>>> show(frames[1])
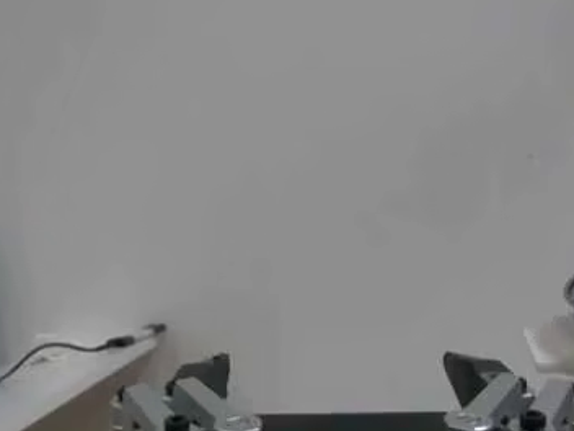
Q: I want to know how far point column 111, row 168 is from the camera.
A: 0.808 m
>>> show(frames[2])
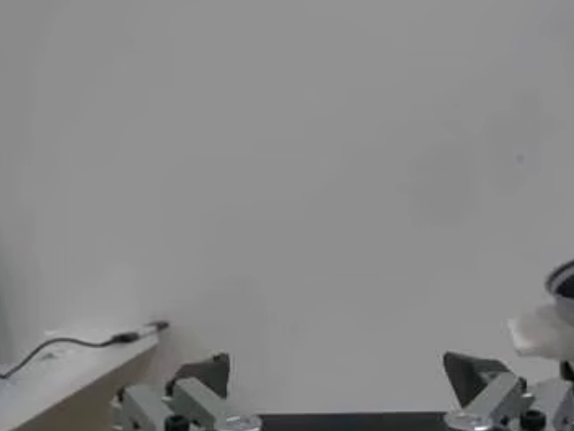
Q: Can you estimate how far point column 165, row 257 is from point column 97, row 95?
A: 0.270 m
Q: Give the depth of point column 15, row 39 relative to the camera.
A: 0.876 m
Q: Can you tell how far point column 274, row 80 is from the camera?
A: 0.772 m
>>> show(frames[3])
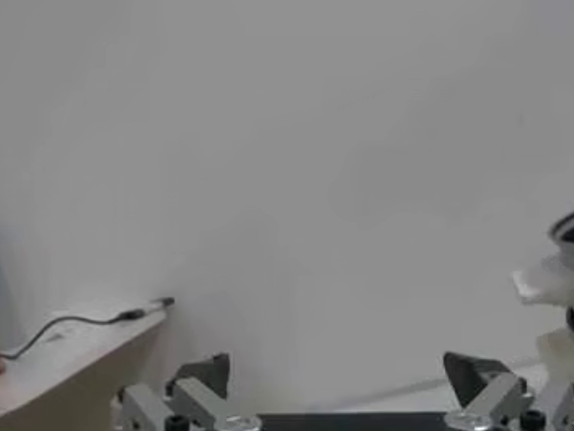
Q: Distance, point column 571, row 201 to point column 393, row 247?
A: 0.236 m
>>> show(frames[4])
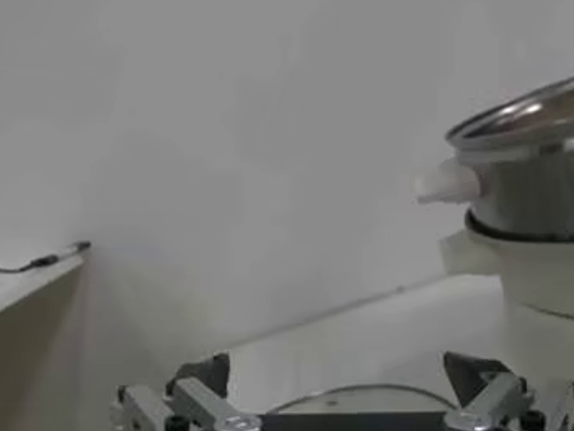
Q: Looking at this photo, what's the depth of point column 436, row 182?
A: 0.395 m
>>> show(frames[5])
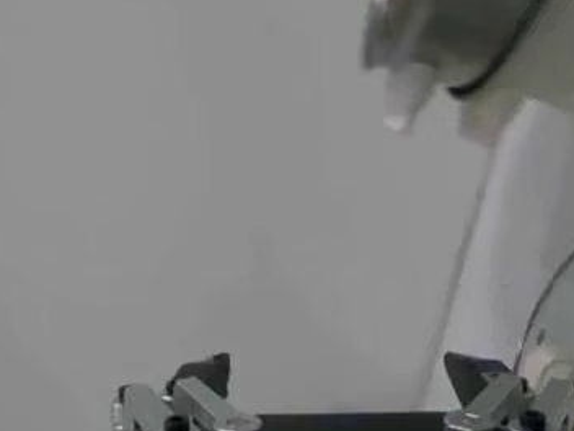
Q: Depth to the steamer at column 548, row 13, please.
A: 0.266 m
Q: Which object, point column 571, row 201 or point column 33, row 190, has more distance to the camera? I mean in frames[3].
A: point column 33, row 190
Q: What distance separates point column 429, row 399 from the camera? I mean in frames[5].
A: 0.714 m
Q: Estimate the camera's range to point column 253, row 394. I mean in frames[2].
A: 0.789 m
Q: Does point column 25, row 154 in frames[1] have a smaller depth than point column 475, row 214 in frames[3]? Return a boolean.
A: false
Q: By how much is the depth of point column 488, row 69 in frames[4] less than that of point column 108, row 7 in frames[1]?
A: 0.111 m
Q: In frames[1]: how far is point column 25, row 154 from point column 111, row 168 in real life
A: 0.150 m
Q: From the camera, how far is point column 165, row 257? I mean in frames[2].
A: 0.820 m
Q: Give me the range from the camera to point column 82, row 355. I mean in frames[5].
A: 0.764 m
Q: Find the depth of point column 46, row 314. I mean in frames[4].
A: 0.828 m
